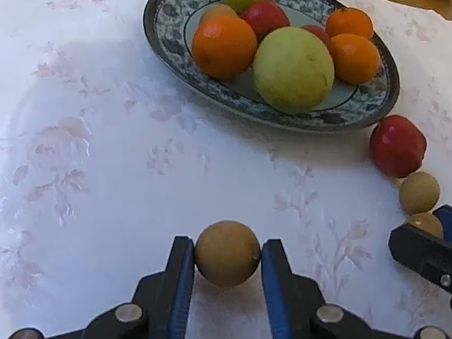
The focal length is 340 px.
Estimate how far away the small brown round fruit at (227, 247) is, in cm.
12.2
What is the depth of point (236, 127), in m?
0.179
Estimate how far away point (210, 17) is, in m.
0.175
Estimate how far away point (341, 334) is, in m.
0.070
